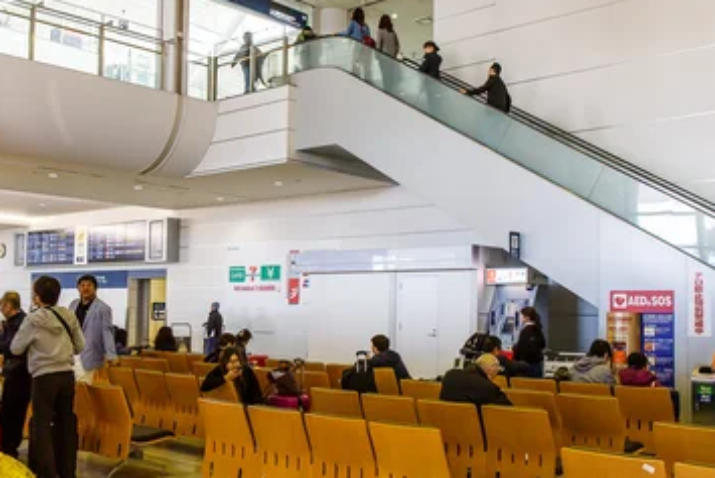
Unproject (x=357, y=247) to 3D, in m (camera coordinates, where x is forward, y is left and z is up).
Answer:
(14.48, -0.01, -0.15)

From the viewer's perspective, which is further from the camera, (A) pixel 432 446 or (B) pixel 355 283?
(B) pixel 355 283

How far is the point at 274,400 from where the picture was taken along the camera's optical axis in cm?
685

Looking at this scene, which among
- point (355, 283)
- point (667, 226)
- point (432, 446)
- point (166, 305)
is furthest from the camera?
point (166, 305)

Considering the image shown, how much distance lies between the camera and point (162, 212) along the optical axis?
59.6 ft

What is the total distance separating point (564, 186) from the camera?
9840 mm

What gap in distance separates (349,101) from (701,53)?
5.00m

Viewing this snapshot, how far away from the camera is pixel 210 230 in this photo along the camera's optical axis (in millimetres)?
17333

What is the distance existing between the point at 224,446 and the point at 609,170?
6.12 m

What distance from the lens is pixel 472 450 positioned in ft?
18.3

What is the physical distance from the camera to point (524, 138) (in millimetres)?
10307

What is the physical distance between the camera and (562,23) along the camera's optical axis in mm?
12418

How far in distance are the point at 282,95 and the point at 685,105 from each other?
5882 millimetres

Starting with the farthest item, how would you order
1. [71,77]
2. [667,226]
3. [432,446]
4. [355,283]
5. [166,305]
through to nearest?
[166,305] → [355,283] → [71,77] → [667,226] → [432,446]

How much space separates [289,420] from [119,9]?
10.2 meters

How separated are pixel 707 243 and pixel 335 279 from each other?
269 inches

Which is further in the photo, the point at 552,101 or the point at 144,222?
the point at 144,222

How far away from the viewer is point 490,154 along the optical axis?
10462 millimetres

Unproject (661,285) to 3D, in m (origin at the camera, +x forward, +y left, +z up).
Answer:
(9.10, -3.58, -0.55)

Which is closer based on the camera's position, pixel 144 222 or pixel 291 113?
pixel 291 113

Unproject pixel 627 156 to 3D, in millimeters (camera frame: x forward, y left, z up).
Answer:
(11504, -3987, 1216)

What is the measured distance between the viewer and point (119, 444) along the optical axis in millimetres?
6653

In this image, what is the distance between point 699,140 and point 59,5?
30.6 ft
